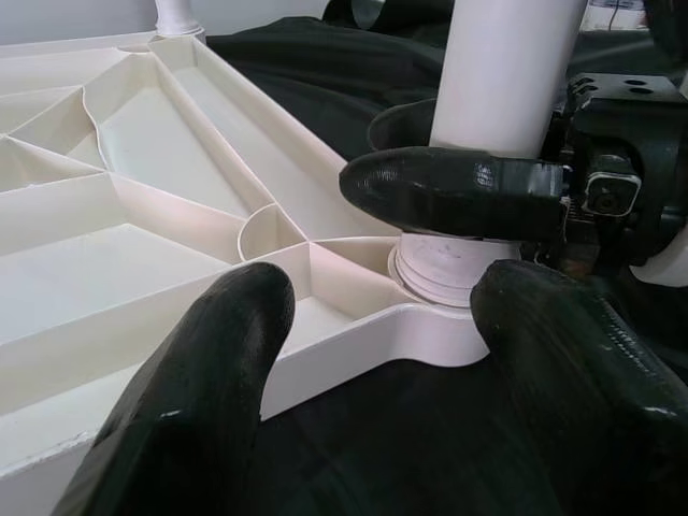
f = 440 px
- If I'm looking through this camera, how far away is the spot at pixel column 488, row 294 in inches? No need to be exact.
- 4 inches.
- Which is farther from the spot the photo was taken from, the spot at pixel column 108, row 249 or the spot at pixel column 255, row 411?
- The spot at pixel column 108, row 249.
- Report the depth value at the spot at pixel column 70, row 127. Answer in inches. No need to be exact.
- 7 inches.
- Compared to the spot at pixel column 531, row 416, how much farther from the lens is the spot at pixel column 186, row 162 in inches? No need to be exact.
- 4 inches.
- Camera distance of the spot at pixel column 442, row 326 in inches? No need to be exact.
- 4 inches.
